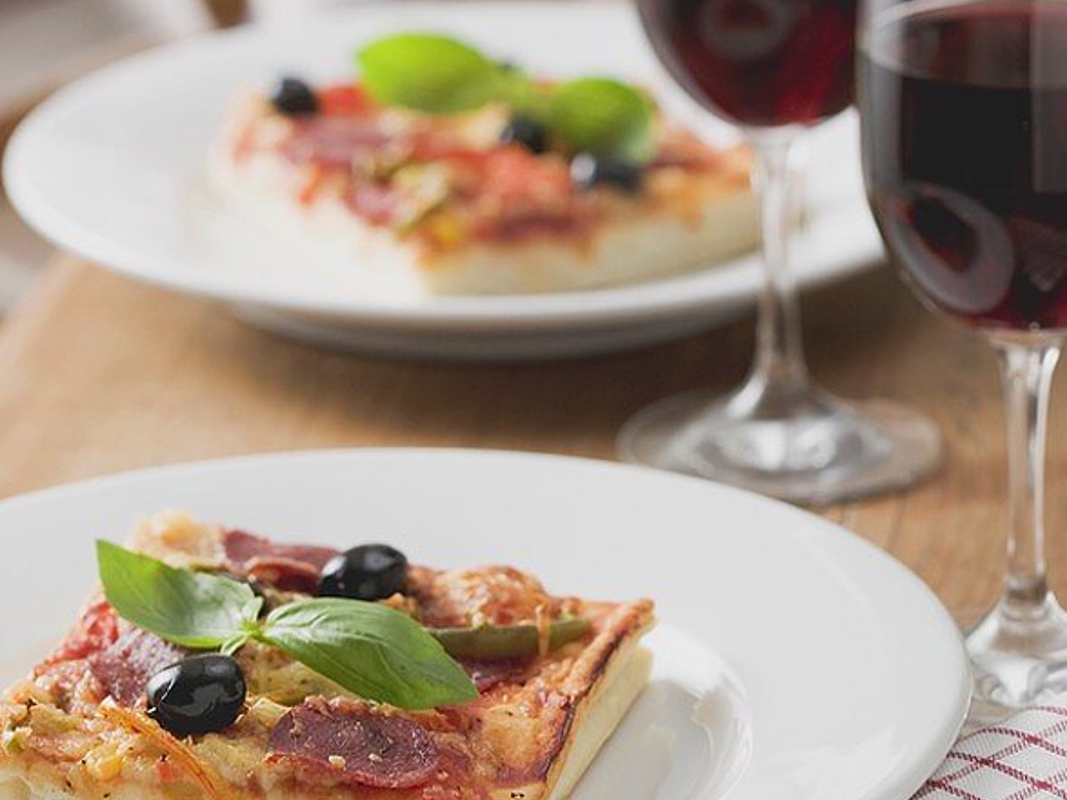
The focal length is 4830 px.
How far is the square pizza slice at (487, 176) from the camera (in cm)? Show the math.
Edge pixels: (223, 172), (758, 220)
Real size ≈ 14.8 cm
Apparent size = √((758 − 223)² + (220 − 172)²) = 537 px
Distance from the camera = focal length × real size / apparent size = 4830 × 14.8 / 537 = 133.1 cm
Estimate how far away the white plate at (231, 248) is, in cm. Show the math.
Edge pixels: (4, 176), (864, 182)
Real size ≈ 23.9 cm
Apparent size = √((864 − 4)² + (182 − 176)²) = 860 px
Distance from the camera = focal length × real size / apparent size = 4830 × 23.9 / 860 = 134.2 cm
